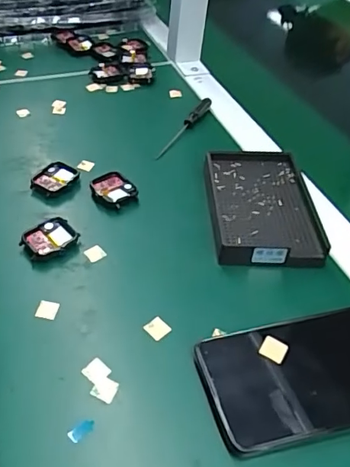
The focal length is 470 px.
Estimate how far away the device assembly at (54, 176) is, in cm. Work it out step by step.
Edge pixels: (36, 190), (71, 167)
Physical size: about 4.3 cm
Size in pixels = sqrt((71 - 36)^2 + (190 - 167)^2) = 42 px
Depth = focal length * physical size / size in pixels = 470 * 4.3 / 42 = 48.1 cm
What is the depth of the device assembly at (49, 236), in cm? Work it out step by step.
Edge pixels: (26, 252), (72, 226)
Physical size: about 4.7 cm
Size in pixels = sqrt((72 - 26)^2 + (252 - 226)^2) = 53 px
Depth = focal length * physical size / size in pixels = 470 * 4.7 / 53 = 41.7 cm
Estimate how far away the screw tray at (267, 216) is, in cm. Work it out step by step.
Edge pixels: (210, 222), (321, 222)
Physical size: about 10.5 cm
Size in pixels = 321 - 210 = 111 px
Depth = focal length * physical size / size in pixels = 470 * 10.5 / 111 = 44.5 cm
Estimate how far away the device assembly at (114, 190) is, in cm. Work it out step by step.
Edge pixels: (90, 191), (138, 191)
Physical size: about 4.8 cm
Size in pixels = 138 - 90 = 48 px
Depth = focal length * physical size / size in pixels = 470 * 4.8 / 48 = 47.0 cm
